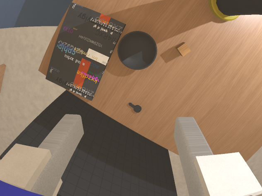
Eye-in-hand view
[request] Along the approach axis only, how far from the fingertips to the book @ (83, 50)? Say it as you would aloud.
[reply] Twenty-eight centimetres
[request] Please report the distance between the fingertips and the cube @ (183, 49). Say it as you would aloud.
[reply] Thirty centimetres
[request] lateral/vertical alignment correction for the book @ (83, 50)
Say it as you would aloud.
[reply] Left: thirteen centimetres, up: three centimetres
